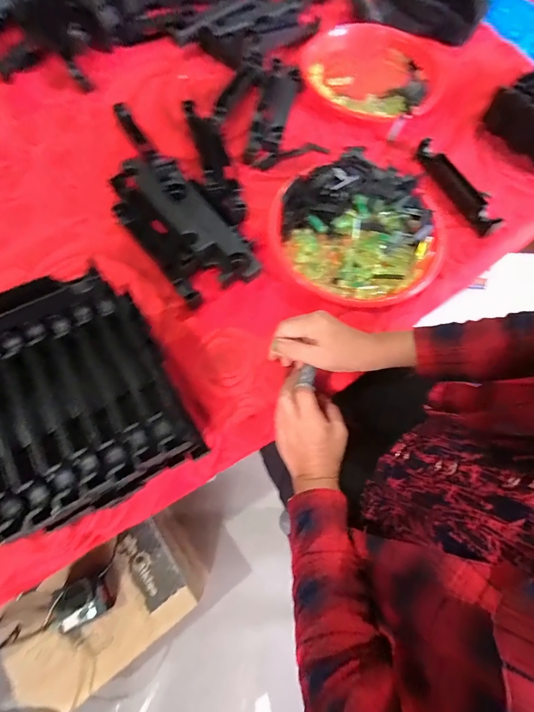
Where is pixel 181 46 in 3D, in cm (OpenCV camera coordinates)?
(-15.5, -56.1, 64.1)

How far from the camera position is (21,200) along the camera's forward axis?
556mm

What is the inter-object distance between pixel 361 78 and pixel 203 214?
46.6cm

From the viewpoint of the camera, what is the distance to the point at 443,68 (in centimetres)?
69.9

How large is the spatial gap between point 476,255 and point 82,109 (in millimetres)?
700

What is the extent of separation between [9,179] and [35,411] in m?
0.44

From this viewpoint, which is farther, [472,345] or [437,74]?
[437,74]

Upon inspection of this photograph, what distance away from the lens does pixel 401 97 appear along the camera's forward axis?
25.05 inches

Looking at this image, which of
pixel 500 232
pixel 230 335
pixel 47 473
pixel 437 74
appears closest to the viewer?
pixel 47 473

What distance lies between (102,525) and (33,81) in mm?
763

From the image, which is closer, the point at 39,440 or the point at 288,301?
the point at 39,440

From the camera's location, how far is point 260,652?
2.626 feet

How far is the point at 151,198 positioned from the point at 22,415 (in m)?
0.34

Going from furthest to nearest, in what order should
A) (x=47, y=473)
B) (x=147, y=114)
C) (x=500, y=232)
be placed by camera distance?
1. (x=147, y=114)
2. (x=500, y=232)
3. (x=47, y=473)

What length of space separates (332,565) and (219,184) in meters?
0.53

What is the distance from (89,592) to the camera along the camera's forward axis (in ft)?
2.02

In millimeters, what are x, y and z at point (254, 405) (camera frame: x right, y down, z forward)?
(-16, 64, 455)

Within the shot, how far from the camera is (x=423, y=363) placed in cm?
40.0

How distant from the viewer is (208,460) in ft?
1.45

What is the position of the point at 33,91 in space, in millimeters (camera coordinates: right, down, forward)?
(-416, -472, 629)

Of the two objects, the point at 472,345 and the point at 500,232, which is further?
the point at 500,232

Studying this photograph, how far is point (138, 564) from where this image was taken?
2.183 ft

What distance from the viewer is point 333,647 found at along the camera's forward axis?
308mm
